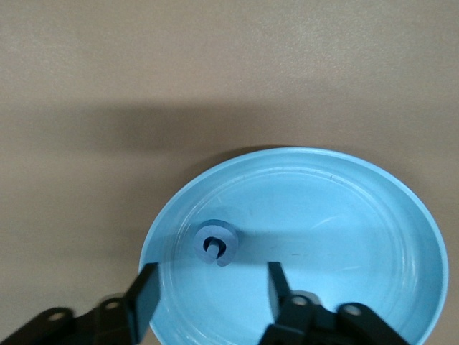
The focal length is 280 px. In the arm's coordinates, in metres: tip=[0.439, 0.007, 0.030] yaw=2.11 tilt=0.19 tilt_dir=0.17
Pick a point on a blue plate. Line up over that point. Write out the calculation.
Blue plate: at (353, 236)
Where the gripper would land: (217, 250)
Gap right in the picture ~ 0.092 m
Gap up in the picture ~ 0.008 m
Picture right, in the arm's axes = (cos(yaw), sin(yaw)) = (cos(2.11), sin(2.11)) = (-0.513, 0.858)
Picture up, in the arm's axes = (-sin(yaw), cos(yaw)) = (-0.858, -0.513)
Move = gap right * picture right + gap up * picture up = 0.092 * (-0.513, 0.858) + 0.008 * (-0.858, -0.513) = (-0.054, 0.075) m
New position = tip + move = (0.439, 0.007) + (-0.054, 0.075) = (0.385, 0.082) m
Distance to move = sqrt((-0.054)**2 + 0.075**2) = 0.092 m
Lined up to begin with (within 0.02 m)? 0.092 >= 0.02, so no
